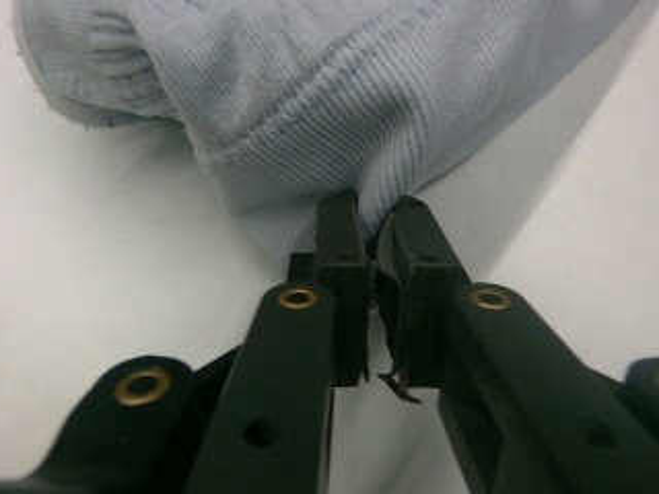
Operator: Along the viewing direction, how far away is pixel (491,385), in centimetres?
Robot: Estimated at 6.2 cm.
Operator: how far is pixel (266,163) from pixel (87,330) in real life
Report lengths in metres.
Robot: Looks like 0.067 m.
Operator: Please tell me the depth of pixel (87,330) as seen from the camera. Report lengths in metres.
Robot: 0.118 m.
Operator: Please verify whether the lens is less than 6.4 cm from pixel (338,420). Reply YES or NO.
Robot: NO
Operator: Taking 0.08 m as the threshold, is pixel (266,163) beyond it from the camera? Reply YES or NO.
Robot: YES
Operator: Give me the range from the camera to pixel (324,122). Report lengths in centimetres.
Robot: Roughly 9.3 cm.
